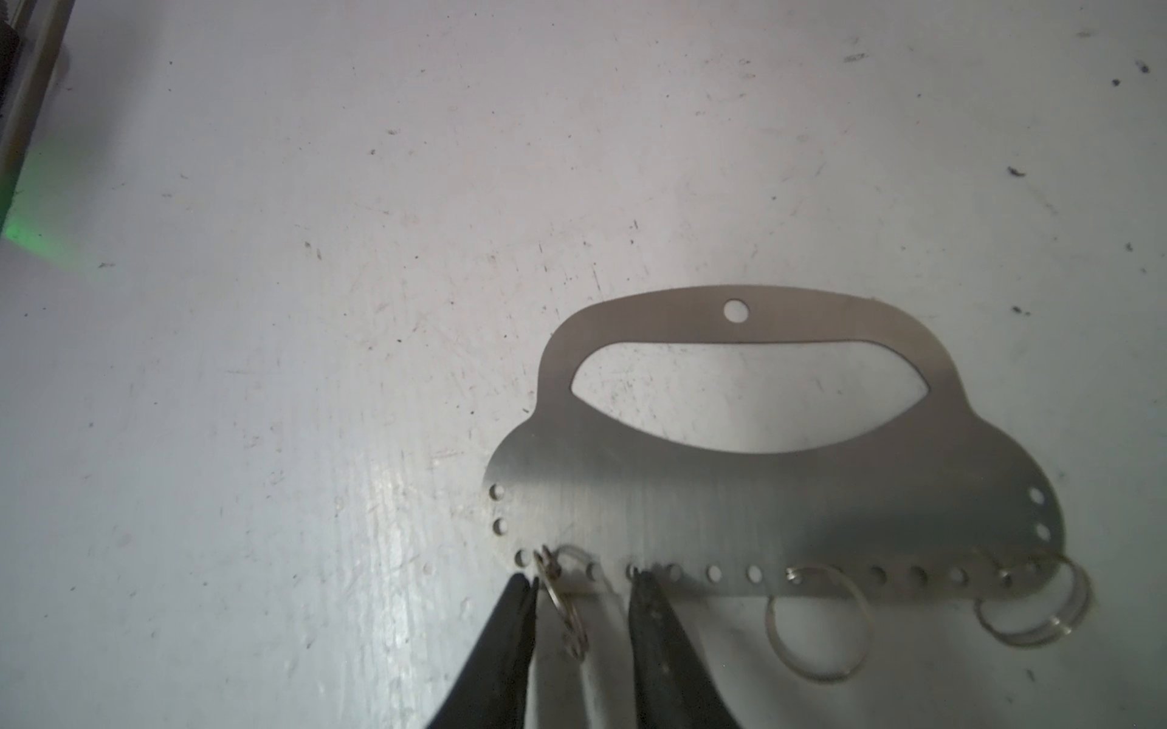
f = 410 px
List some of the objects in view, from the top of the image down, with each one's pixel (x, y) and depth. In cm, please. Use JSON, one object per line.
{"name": "metal plate with handle", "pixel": [932, 501], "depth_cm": 10.9}
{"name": "metal ring", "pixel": [794, 574], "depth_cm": 10.5}
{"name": "metal ring", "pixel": [575, 641], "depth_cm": 10.1}

